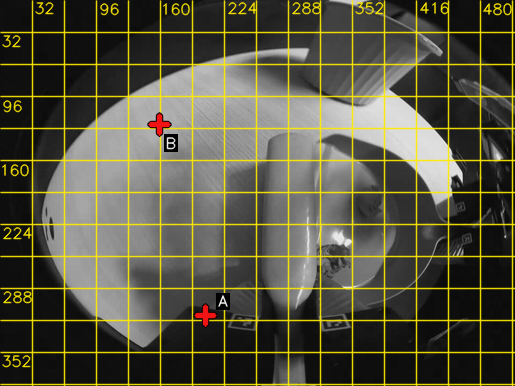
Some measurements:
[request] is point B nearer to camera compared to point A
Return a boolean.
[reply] False
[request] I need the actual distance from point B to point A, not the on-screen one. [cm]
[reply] 26.7 centimetres.
